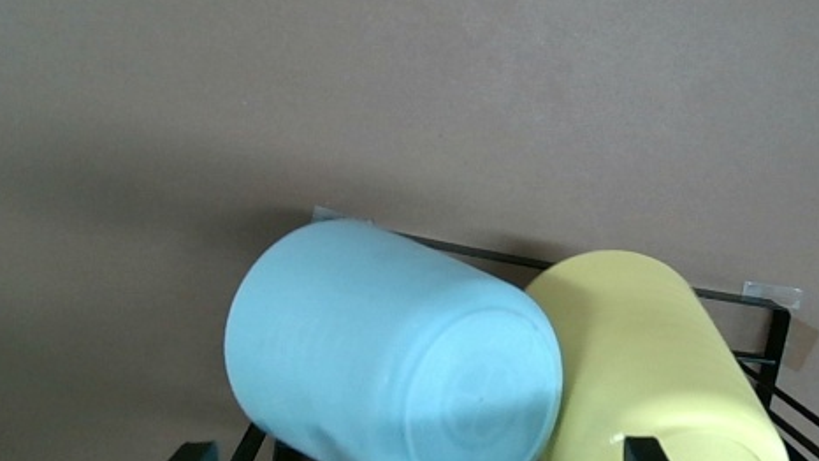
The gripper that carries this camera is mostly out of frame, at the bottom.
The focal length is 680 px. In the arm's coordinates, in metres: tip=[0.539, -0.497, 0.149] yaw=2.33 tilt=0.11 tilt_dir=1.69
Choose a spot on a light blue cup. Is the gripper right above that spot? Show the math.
Light blue cup: at (394, 365)
Going straight down, the gripper lands at: (424, 451)
Error right in the image ≈ -0.006 m
Error up in the image ≈ 0.022 m
Image right, in the arm's axes = (cos(yaw), sin(yaw)) = (cos(2.33), sin(2.33)) = (-0.688, 0.725)
Image up, in the arm's axes = (-sin(yaw), cos(yaw)) = (-0.725, -0.688)
Move = error right × image right + error up × image up = -0.006 × (-0.688, 0.725) + 0.022 × (-0.725, -0.688) = (-0.012, -0.019) m
Goal = tip + move = (0.539, -0.497) + (-0.012, -0.019) = (0.527, -0.516) m
Length of the move = √((-0.012)² + (-0.019)²) = 0.022 m
Lined up (within 0.02 m)? 0.022 ≥ 0.02, so no
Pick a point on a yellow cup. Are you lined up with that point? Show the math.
Yellow cup: at (656, 407)
Going straight down, the gripper lands at: (424, 451)
Error right in the image ≈ 0.057 m
Error up in the image ≈ 0.008 m
Image right, in the arm's axes = (cos(yaw), sin(yaw)) = (cos(2.33), sin(2.33)) = (-0.688, 0.725)
Image up, in the arm's axes = (-sin(yaw), cos(yaw)) = (-0.725, -0.688)
Move = error right × image right + error up × image up = 0.057 × (-0.688, 0.725) + 0.008 × (-0.725, -0.688) = (-0.045, 0.036) m
Goal = tip + move = (0.539, -0.497) + (-0.045, 0.036) = (0.494, -0.461) m
Length of the move = √((-0.045)² + 0.036²) = 0.058 m
Lined up (within 0.02 m)? 0.058 ≥ 0.02, so no
